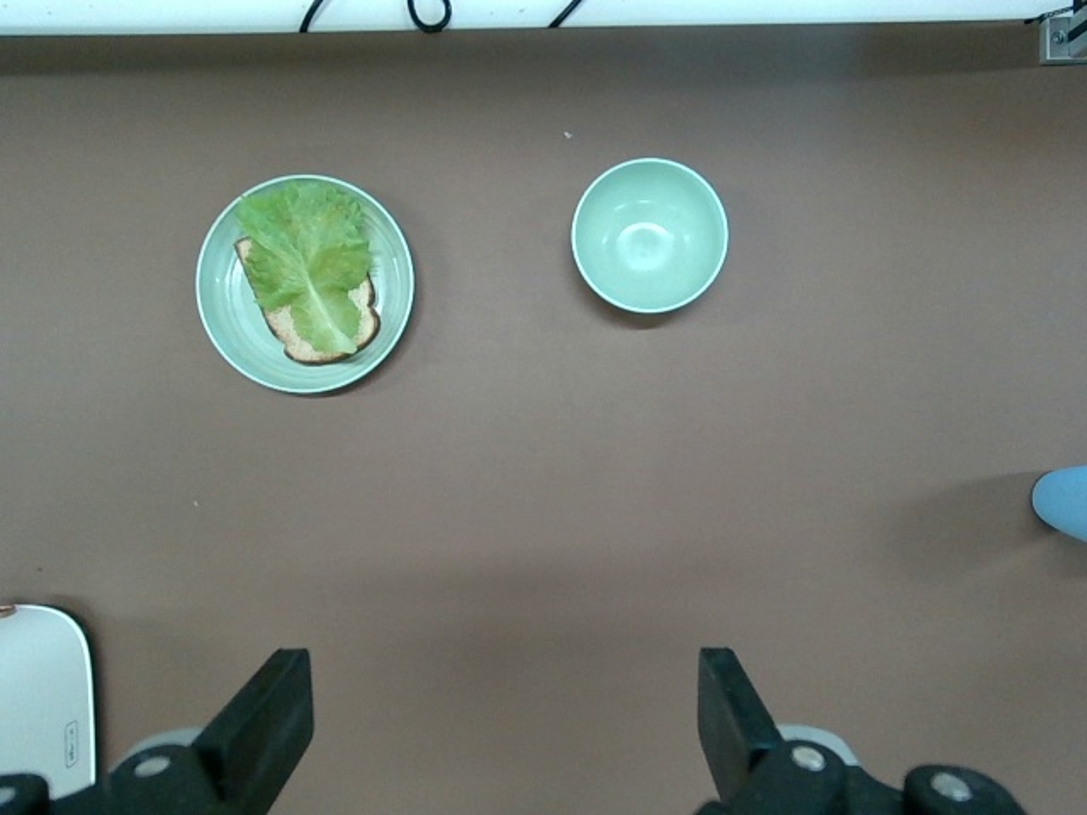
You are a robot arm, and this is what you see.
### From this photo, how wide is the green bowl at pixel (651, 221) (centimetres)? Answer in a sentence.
The green bowl at pixel (651, 221) is approximately 13.5 centimetres in width.

